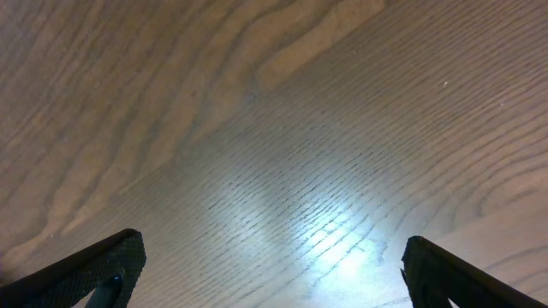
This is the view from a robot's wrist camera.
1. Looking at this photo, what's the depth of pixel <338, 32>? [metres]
0.183 m
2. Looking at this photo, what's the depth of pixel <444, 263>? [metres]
0.075 m
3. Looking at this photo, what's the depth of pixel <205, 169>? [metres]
0.222 m
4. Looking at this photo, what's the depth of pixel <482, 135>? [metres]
0.199 m
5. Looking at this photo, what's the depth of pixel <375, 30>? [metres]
0.181 m
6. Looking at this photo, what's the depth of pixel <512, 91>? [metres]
0.188 m
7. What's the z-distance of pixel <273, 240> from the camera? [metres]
0.240 m
